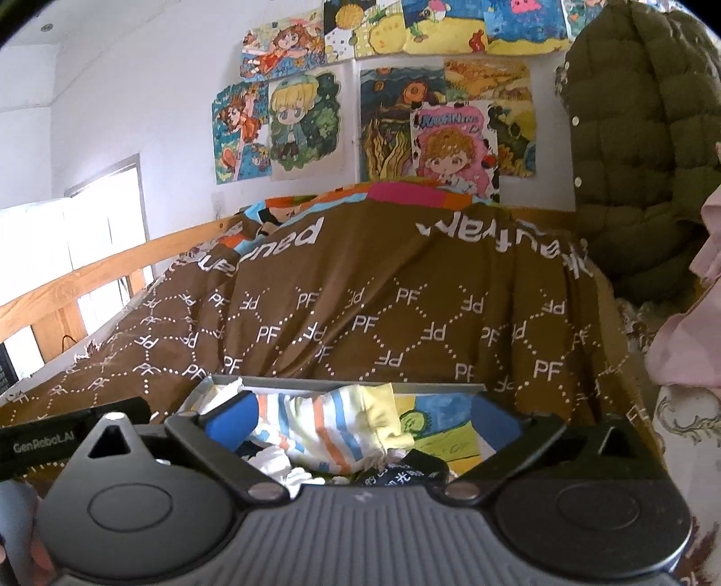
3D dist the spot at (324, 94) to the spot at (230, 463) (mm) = 1099
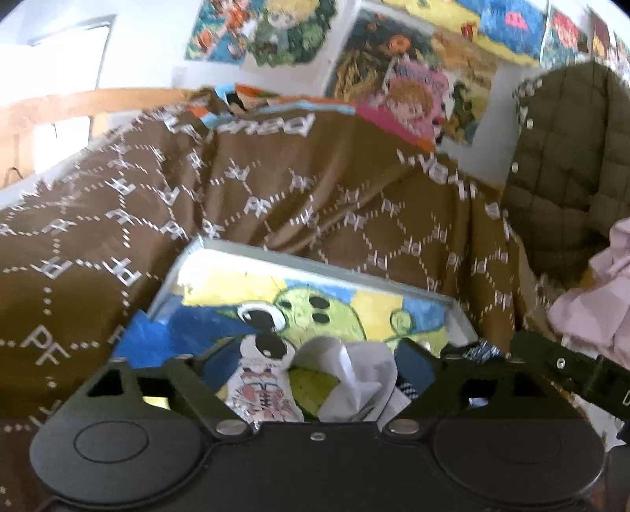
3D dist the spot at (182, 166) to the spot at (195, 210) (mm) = 96
